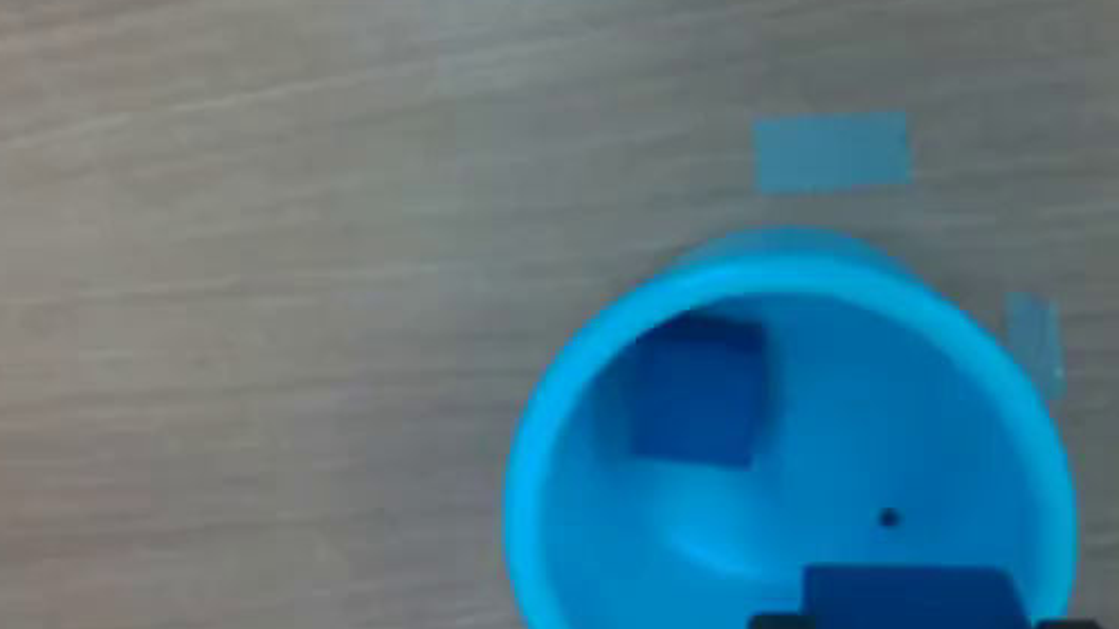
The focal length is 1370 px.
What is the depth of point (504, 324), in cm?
31.6
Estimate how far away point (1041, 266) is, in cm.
30.0
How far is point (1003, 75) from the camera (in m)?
0.29
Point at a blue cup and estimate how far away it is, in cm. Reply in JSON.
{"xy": [906, 445], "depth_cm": 30.2}
